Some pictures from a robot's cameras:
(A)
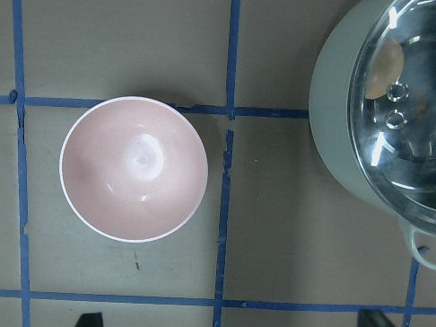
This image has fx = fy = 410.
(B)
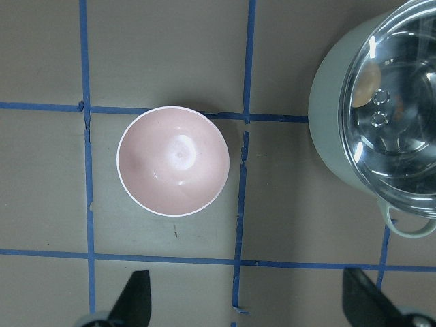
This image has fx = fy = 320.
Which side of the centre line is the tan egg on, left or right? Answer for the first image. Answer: right
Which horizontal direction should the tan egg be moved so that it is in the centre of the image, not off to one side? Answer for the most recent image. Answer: left
